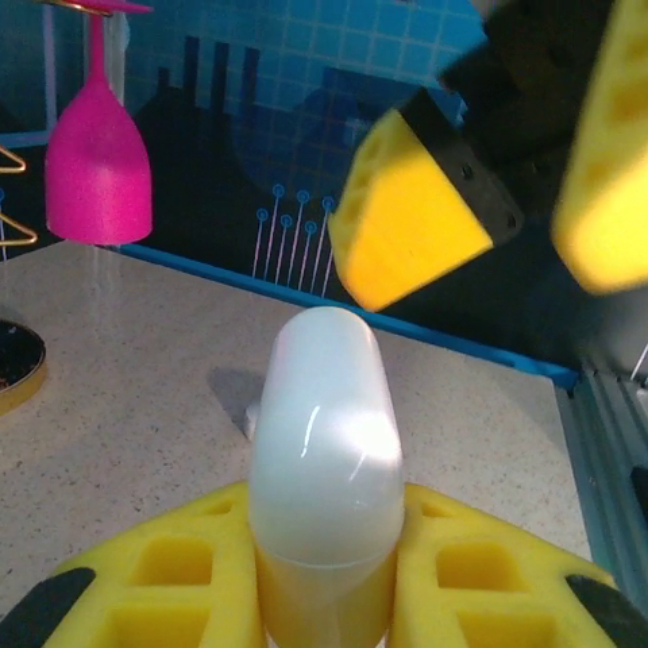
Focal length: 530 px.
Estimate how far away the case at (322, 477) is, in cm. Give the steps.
Real span ≈ 2.0 cm
Opposite edges: (250, 477), (402, 477)
Span in the image = 402 − 250 = 152 px
Depth = focal length × real span / span in the image = 530 × 2.0 / 152 = 7.0 cm
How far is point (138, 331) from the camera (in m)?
0.574
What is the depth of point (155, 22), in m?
0.690
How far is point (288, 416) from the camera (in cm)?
7.0
